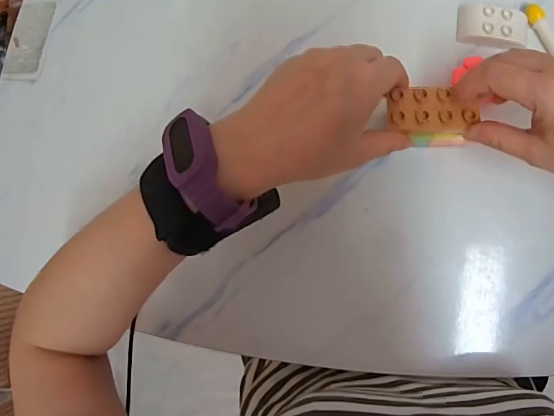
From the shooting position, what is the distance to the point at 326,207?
0.348 m

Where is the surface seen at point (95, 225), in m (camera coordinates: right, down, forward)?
(-0.109, 0.012, 0.247)

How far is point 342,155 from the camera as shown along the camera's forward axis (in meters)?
0.238

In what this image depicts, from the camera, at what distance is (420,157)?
332mm

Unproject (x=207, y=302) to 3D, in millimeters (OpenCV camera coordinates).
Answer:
(-61, 80, 370)

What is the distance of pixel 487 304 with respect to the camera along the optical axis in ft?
1.026

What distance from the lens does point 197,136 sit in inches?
8.83

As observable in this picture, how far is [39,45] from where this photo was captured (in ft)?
1.392

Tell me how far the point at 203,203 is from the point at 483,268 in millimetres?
224

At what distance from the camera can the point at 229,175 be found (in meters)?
0.223

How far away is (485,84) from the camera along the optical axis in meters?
0.232

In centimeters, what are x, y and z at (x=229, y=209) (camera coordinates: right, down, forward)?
(-2.4, 0.1, 22.1)

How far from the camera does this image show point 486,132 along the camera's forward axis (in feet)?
0.838
